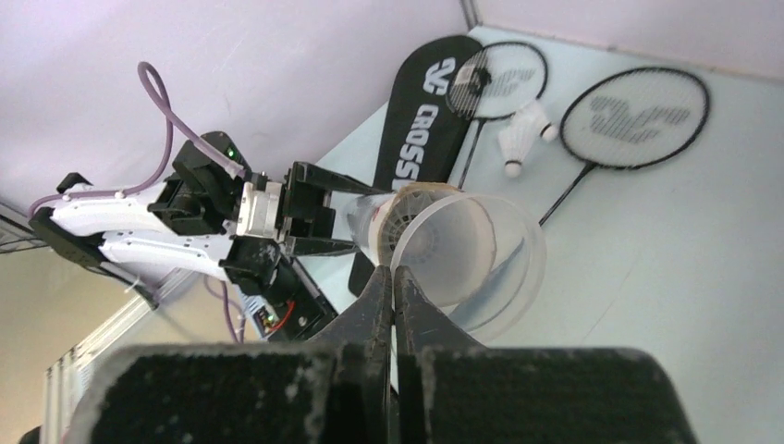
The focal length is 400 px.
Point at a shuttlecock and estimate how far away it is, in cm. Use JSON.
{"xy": [529, 127], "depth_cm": 67.4}
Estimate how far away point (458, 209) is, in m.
0.211
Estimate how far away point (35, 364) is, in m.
1.030
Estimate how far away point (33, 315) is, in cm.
109.8
